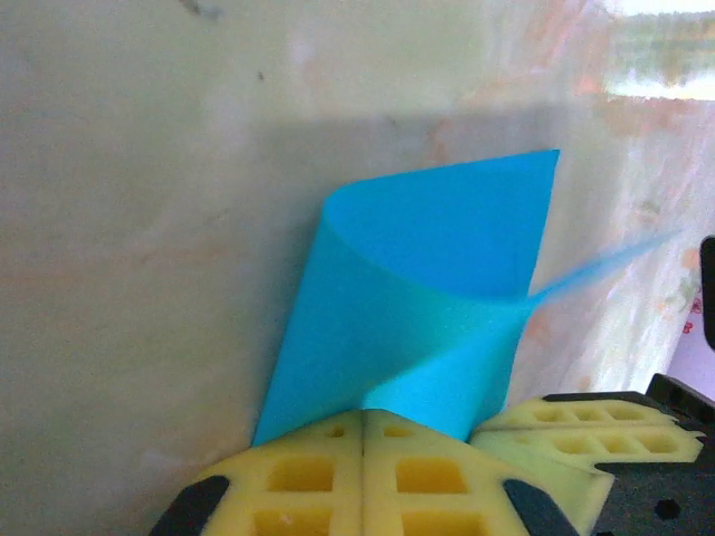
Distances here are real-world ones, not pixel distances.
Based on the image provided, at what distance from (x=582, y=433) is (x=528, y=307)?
4.1cm

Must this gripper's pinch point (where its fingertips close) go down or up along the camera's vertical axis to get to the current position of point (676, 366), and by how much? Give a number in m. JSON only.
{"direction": "down", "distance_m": 0.102}

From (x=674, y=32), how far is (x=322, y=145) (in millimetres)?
171

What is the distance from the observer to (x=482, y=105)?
0.090 meters

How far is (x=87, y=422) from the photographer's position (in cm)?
5.3

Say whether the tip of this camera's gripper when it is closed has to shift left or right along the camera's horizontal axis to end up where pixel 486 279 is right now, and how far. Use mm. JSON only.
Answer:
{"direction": "right", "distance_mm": 32}

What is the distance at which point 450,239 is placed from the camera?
0.307 feet

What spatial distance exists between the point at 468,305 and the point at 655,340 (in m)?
0.368

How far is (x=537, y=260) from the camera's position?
0.137m

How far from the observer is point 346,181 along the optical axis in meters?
0.070

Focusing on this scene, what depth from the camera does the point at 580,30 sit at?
0.110 meters

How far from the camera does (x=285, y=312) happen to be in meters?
0.070

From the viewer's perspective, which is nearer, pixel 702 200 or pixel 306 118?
pixel 306 118

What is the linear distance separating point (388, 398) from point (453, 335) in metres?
0.024

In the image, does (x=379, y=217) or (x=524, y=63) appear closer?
(x=379, y=217)

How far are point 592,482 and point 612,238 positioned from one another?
11.5 cm

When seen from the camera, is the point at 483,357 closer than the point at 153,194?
No

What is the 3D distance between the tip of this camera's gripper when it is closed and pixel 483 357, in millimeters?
47

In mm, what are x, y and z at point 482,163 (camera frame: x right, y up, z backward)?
(27, 23, -96)

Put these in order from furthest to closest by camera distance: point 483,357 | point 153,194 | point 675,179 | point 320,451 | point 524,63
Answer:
point 675,179, point 483,357, point 524,63, point 320,451, point 153,194

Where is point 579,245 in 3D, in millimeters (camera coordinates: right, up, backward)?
(81, 8, -160)

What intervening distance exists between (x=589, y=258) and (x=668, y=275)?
0.207 m

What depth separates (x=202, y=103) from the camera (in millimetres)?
51

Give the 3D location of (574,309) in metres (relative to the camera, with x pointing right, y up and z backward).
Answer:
(0.090, -0.018, -0.181)

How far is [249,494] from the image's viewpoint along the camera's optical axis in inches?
2.37

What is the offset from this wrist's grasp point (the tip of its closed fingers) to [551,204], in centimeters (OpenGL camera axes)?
(5.7, 4.9, -3.5)

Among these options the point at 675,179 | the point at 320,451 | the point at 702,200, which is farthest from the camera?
the point at 702,200
